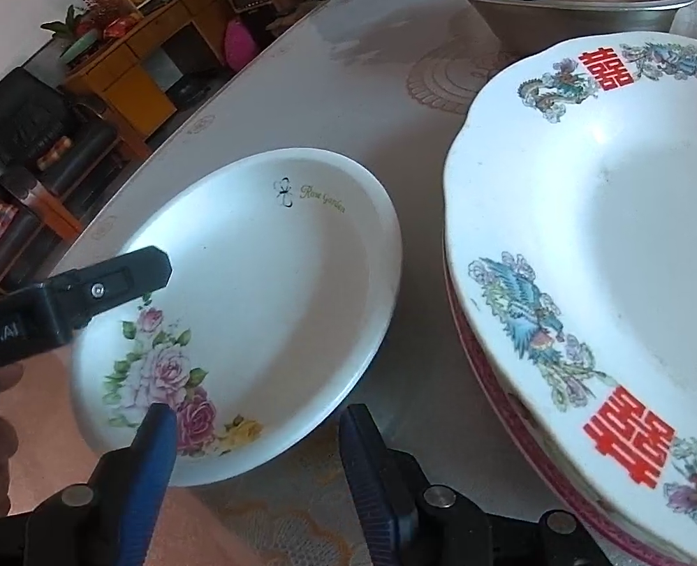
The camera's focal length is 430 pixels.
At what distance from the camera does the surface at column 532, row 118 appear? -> 13.5 centimeters
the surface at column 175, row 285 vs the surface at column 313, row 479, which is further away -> the surface at column 175, row 285
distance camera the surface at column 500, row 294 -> 9.7 centimeters
